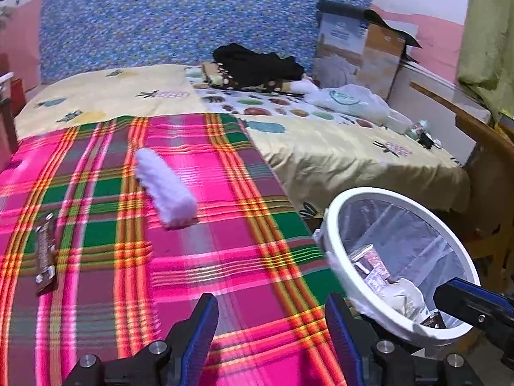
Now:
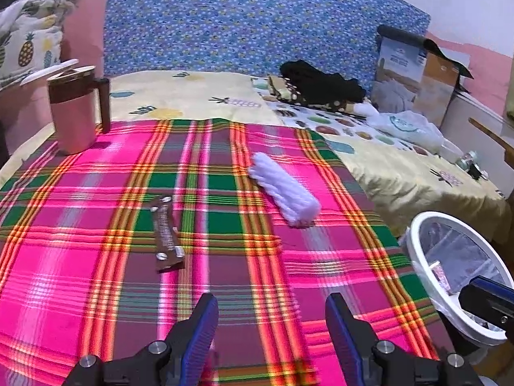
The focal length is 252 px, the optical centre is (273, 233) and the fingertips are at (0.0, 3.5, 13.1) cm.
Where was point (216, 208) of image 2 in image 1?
[95, 218]
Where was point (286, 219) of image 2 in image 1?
[161, 220]
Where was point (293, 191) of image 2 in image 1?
[166, 188]
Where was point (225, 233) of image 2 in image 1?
[98, 246]
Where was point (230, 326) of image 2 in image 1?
[91, 350]
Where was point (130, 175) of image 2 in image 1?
[30, 194]
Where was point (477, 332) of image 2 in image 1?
[414, 333]
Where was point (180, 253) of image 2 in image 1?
[52, 273]
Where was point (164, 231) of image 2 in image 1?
[42, 251]
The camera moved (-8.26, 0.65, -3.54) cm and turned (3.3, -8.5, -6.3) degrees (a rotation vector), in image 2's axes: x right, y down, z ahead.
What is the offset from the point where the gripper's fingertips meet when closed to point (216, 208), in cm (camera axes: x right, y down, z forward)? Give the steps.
Same point in image 1: (95, 218)
Lens distortion: too large to triangulate
Depth by eye ≈ 26.5 cm
Right of the camera ≈ -6.2 cm
Down from the camera ≈ -2.7 cm
Offset = (right, down, depth) - fingertips = (-6.2, -2.7, 26.5) - (0.0, 3.5, 13.1) = (-6.2, -6.2, 13.4) cm
Between the fingers? no
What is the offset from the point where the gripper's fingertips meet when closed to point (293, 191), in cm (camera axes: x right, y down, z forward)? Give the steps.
Same point in image 1: (166, 188)
Lens distortion: too large to triangulate
Depth by eye ≈ 26.6 cm
Right of the camera = (x - centre x) · depth / focal length = (293 - 273) · 26.6 / 252 = 2.1 cm
Down from the camera = (y - centre y) · depth / focal length = (191 - 233) · 26.6 / 252 = -4.4 cm
Offset = (right, down, depth) - fingertips = (2.1, -4.4, 26.6) - (0.0, 3.5, 13.1) = (2.1, -7.9, 13.5) cm
Between the fingers? no
